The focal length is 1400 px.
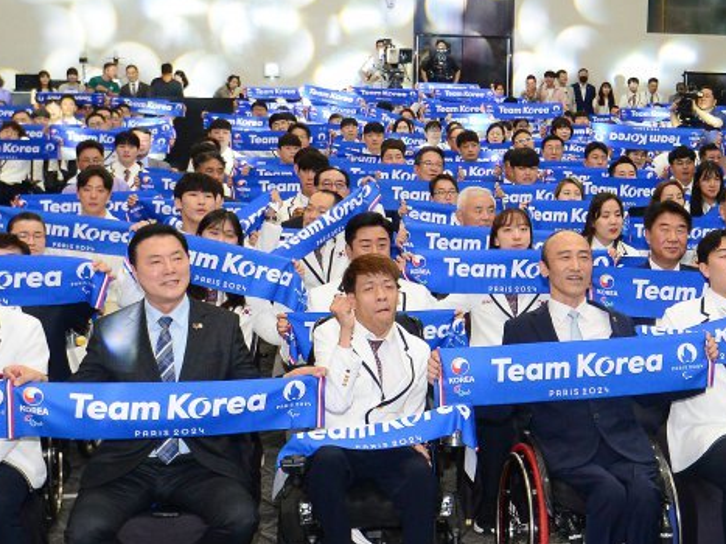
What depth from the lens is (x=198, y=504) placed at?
440 cm

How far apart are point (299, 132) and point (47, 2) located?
49.1ft

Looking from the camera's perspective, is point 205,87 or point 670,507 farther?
point 205,87

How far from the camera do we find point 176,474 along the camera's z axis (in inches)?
178

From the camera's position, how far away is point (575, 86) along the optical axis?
24790 millimetres

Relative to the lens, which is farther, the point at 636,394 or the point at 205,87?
the point at 205,87

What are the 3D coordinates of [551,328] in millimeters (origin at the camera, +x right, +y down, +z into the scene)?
(647, 195, 4814)

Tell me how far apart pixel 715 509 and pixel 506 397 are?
2.67ft

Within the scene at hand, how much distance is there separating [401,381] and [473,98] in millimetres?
16069

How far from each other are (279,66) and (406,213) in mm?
18243

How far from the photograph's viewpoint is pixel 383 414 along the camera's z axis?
463 centimetres

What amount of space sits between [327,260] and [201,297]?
0.78m

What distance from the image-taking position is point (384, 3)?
26547 mm

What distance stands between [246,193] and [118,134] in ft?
3.79

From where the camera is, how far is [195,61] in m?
26.2

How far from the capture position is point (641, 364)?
4511 millimetres

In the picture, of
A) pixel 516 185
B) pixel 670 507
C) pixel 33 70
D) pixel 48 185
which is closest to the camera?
pixel 670 507

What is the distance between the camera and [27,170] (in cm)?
1333

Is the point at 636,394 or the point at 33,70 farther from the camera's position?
the point at 33,70

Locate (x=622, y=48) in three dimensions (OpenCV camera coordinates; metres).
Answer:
(4.98, -4.31, 26.76)

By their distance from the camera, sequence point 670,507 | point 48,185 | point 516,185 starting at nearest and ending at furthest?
point 670,507 → point 516,185 → point 48,185

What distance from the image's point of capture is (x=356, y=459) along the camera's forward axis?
4.48m

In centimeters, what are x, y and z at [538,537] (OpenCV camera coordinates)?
(55, 83, 434)
